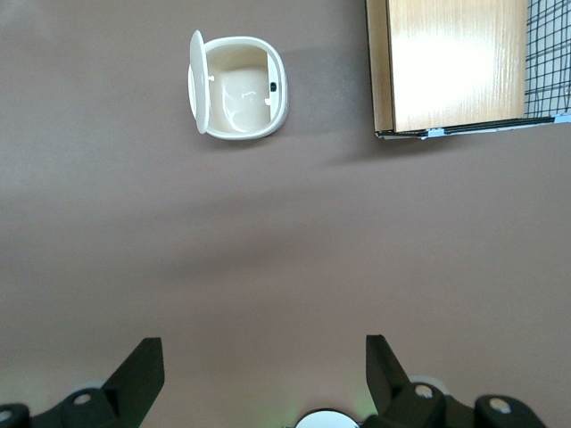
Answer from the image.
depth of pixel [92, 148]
Approximately 63 centimetres.
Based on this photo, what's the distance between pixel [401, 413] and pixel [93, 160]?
Approximately 69 centimetres.
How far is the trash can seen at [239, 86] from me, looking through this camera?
Approximately 58 centimetres.
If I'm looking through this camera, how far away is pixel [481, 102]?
Approximately 41 centimetres.
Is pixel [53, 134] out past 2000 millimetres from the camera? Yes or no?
No.
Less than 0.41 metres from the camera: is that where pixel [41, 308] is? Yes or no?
No.
